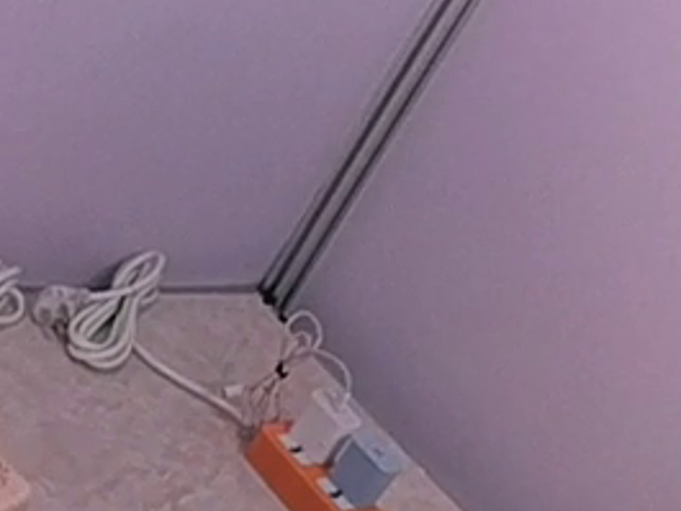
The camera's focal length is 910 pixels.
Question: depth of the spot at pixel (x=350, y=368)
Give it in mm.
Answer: 997 millimeters from the camera.

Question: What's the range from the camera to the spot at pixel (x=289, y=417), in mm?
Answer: Its depth is about 743 millimeters.

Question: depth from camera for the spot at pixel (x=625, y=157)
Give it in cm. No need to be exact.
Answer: The depth is 82 centimeters.

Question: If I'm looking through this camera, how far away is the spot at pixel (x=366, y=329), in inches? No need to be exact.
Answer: Close to 39 inches.

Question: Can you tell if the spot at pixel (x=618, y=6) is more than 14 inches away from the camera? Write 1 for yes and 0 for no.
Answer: 1

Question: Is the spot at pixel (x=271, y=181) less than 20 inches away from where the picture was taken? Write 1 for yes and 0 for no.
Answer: 0

